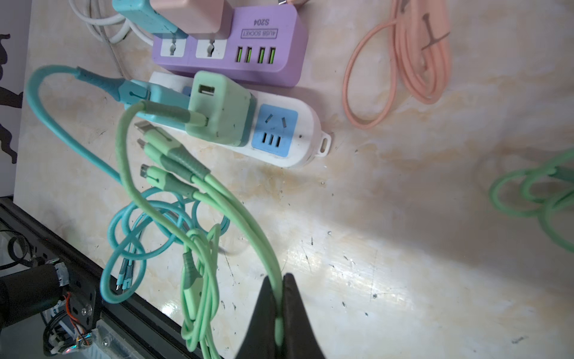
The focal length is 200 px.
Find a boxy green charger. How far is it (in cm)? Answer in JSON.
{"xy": [223, 108], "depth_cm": 13.0}
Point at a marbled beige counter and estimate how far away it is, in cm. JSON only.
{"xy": [404, 248], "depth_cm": 14.9}
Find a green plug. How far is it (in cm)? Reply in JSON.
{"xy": [189, 120], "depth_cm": 11.9}
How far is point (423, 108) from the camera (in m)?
0.144
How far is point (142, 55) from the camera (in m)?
0.266
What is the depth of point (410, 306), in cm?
14.7
